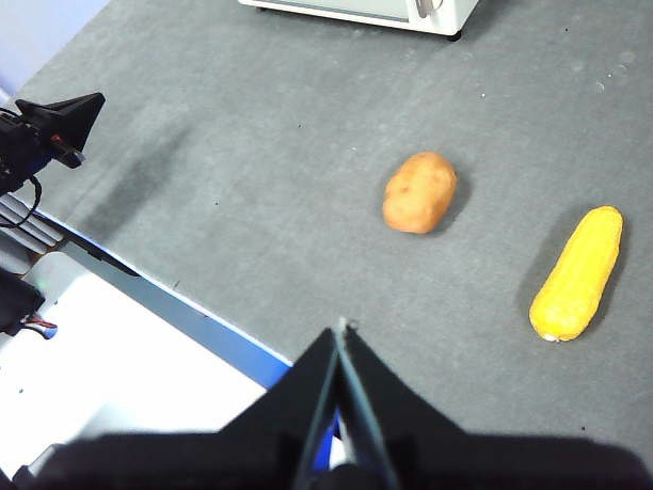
Operator: Seen from the camera, which is farther off, the spot at pixel [258, 382] or the spot at pixel [121, 61]? Return JSON.
Robot: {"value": "spot at pixel [121, 61]"}
Operator: What depth does the camera see the spot at pixel [190, 132] at? Answer in inches. Return JSON.
Robot: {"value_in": 26.0}
Operator: Looking at this photo, what's the depth of the spot at pixel [547, 18]? Answer in inches. Return JSON.
Robot: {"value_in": 22.7}
Operator: Tell me how far it is between the spot at pixel [258, 382] and the spot at pixel [643, 78]. Answer in inches. Return JSON.
Robot: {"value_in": 19.9}
Operator: From this vantage point, how far off is the spot at pixel [643, 78]? Answer in inches. Return JSON.
Robot: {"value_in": 19.6}
Operator: Is the spot at pixel [25, 148] more than 10 inches from where the picture was taken? Return JSON.
Robot: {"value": true}
